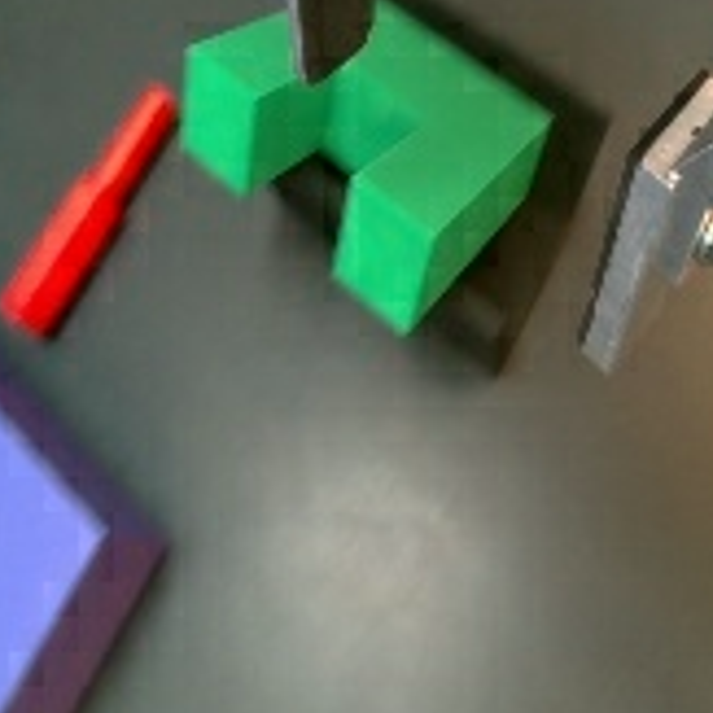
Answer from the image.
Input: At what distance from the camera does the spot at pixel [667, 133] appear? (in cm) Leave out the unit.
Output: 10.1
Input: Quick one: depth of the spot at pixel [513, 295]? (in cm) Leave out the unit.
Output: 28.3
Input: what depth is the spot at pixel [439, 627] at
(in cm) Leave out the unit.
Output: 27.0
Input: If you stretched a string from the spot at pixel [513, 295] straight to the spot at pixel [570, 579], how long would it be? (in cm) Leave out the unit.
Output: 8.8
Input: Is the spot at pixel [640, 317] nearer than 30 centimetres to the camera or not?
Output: Yes.
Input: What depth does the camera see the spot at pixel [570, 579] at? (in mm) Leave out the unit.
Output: 264
